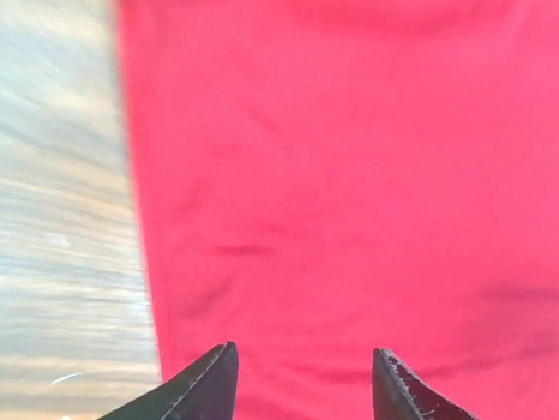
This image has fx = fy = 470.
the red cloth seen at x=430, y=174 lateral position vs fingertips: right 8 centimeters
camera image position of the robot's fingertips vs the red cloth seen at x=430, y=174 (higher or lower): lower
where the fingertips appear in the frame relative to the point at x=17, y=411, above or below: above
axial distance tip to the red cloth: 18 centimeters
